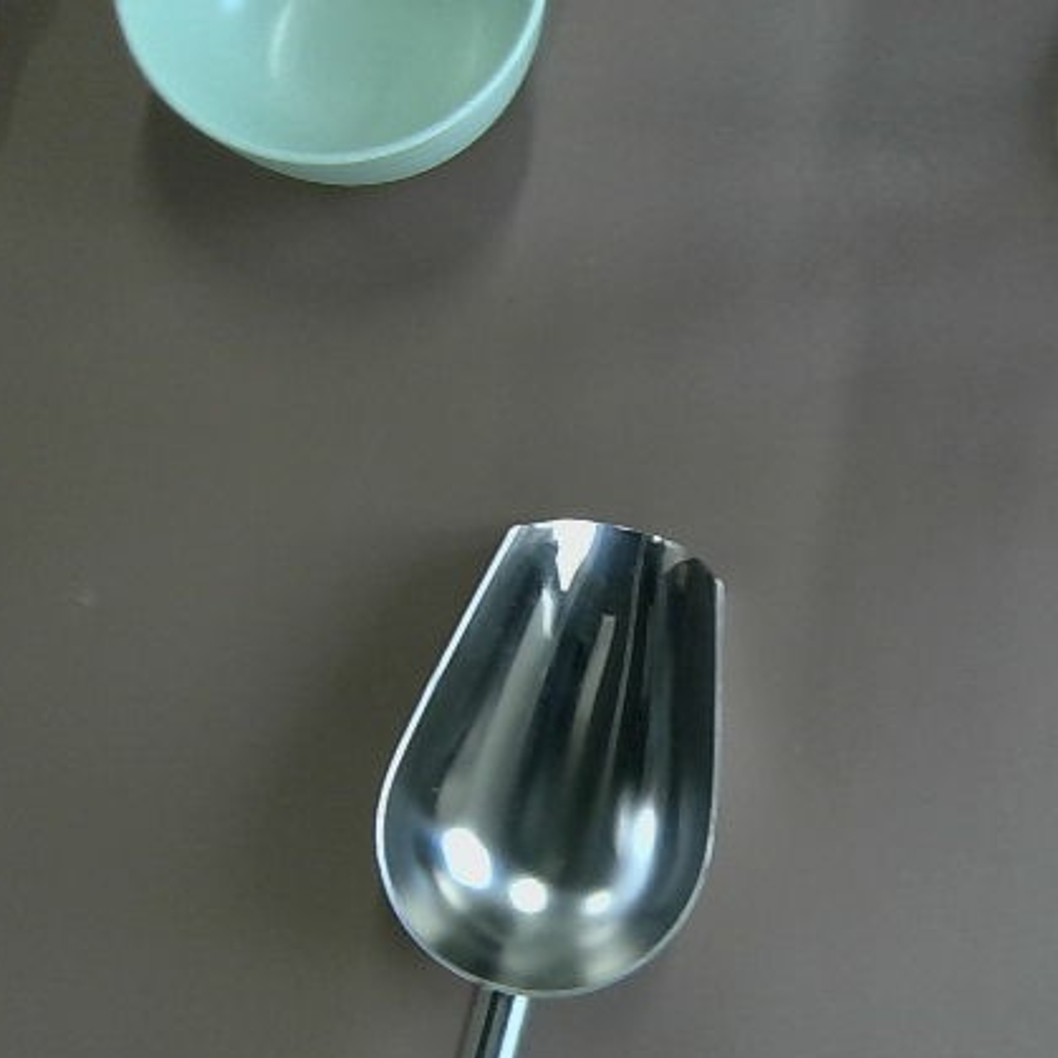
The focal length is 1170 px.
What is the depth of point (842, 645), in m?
0.382
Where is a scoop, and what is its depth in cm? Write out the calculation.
Pixel: (594, 632)
Endpoints: (380, 858), (702, 878)
Apparent size = √((702 - 380)² + (878 - 858)²) = 323 px
Actual size ≈ 9.4 cm
Depth = focal length × actual size / apparent size = 1170 × 9.4 / 323 = 34.0 cm
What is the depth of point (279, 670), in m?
0.389
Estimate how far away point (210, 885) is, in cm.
38.3
